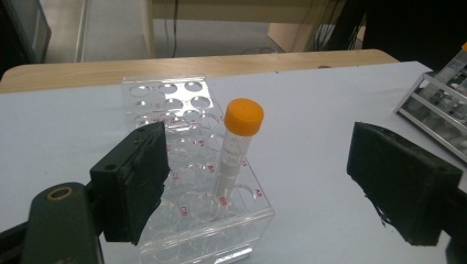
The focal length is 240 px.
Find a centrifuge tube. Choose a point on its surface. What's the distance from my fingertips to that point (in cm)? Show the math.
Where the fingertips would meet: pixel (254, 136), depth ≈ 11.2 cm
Centrifuge tube: pixel (243, 112), depth ≈ 12.9 cm
Forward = object depth - fingertip depth = 12.9 - 11.2 = 1.7 cm
Right of the fingertips ≈ -0.4 cm
Down from the fingertips ≈ -1.2 cm
Distance = √(forward² + right² + down²) = √(1.7² + (-0.4)² + (-1.2)²) = 2.1 cm
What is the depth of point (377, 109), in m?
0.382
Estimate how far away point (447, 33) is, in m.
0.977
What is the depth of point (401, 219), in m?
0.073
